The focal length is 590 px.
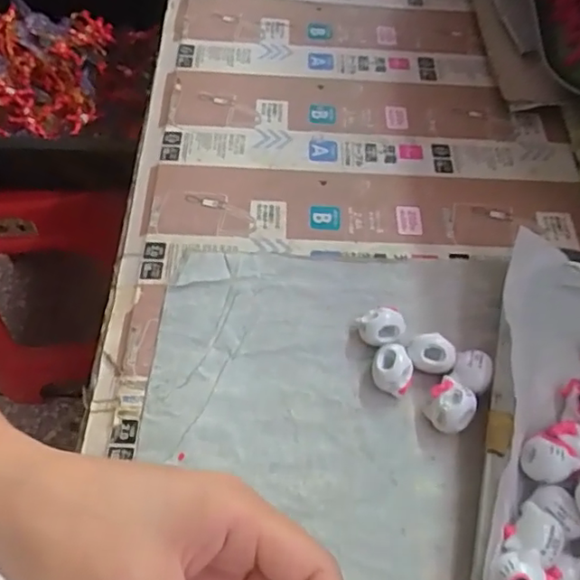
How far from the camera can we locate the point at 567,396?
0.312 meters

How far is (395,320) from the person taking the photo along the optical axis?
1.065 ft

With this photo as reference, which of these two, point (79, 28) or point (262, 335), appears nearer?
point (262, 335)

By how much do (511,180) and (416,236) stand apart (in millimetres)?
89

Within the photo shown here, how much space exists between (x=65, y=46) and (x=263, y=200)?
50.7 centimetres

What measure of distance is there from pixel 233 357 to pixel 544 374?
17.1 centimetres

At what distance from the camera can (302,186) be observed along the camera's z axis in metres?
0.398

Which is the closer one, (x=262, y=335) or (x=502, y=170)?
(x=262, y=335)

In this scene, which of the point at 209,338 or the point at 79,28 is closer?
the point at 209,338

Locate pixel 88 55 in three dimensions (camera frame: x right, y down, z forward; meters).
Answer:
(-0.267, -0.311, 0.777)

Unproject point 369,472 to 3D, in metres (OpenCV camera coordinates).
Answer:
(0.041, 0.094, 0.300)

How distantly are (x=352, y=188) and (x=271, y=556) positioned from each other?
0.881 feet

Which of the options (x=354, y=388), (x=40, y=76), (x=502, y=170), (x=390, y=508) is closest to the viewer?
(x=390, y=508)

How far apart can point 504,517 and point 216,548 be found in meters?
0.152

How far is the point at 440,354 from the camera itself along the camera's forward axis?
318 mm

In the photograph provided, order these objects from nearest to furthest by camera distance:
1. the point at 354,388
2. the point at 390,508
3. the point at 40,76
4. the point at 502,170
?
1. the point at 390,508
2. the point at 354,388
3. the point at 502,170
4. the point at 40,76

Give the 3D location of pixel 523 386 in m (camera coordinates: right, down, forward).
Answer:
(0.122, 0.050, 0.306)

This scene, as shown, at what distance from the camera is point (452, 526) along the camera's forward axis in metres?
0.288

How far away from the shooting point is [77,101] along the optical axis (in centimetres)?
70.3

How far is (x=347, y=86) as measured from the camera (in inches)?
17.91

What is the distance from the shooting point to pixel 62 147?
2.051 feet

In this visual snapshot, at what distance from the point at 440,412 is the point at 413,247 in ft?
0.382

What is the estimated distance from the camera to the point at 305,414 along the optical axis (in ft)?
1.030
